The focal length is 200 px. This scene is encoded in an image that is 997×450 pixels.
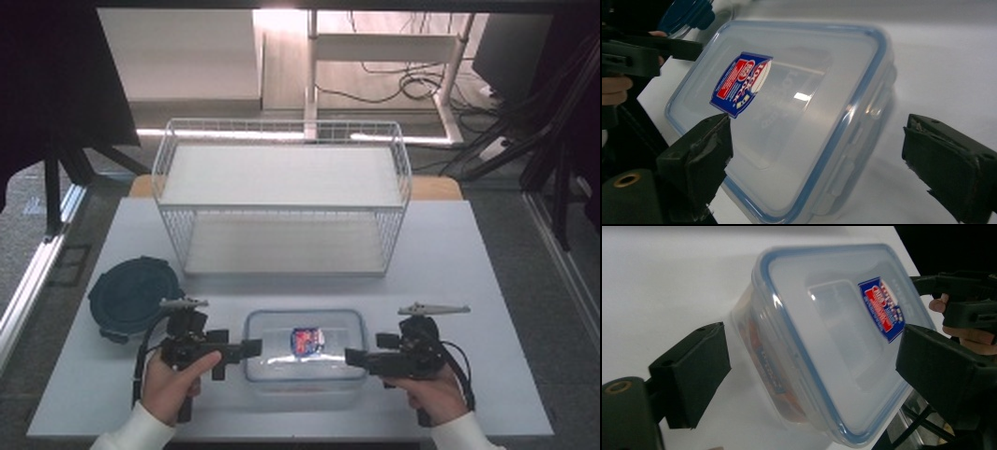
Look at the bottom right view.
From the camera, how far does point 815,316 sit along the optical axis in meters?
0.118

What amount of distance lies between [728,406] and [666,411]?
7.6cm

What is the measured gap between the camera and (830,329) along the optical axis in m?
0.121

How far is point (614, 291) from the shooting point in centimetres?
12.1

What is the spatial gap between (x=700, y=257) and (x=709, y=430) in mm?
130

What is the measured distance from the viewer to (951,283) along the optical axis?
238mm

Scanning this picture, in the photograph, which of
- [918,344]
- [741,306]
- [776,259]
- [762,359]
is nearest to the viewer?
[918,344]

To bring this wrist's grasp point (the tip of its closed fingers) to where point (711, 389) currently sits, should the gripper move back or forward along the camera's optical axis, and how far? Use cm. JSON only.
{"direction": "back", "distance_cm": 2.3}

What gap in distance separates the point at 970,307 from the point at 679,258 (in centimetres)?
24.1

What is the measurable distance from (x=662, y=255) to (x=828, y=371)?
0.143 metres

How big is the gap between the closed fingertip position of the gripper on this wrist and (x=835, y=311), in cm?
3.1

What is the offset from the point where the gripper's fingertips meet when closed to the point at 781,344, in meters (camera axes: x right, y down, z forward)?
(-0.014, 0.008, 0.001)

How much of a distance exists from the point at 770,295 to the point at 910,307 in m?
0.157

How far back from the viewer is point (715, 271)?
0.544 feet

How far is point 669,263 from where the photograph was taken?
0.146 meters

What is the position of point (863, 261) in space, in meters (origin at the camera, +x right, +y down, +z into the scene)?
(0.054, -0.066, 0.172)

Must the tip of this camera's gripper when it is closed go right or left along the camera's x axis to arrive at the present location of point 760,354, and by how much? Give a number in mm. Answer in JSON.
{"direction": "left", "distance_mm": 31}

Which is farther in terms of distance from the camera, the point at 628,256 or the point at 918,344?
the point at 628,256

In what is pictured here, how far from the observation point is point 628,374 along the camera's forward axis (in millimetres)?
113

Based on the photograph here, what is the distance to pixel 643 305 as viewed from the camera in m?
0.128

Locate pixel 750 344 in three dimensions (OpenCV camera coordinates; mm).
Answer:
(-36, 5, 148)

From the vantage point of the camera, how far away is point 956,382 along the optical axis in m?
0.069

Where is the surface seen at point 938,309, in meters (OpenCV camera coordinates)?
(0.177, -0.037, 0.257)

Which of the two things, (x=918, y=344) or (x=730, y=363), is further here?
(x=730, y=363)

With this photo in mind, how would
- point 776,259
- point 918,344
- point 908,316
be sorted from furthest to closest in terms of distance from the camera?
point 908,316 > point 776,259 > point 918,344

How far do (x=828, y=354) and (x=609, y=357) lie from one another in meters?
0.121
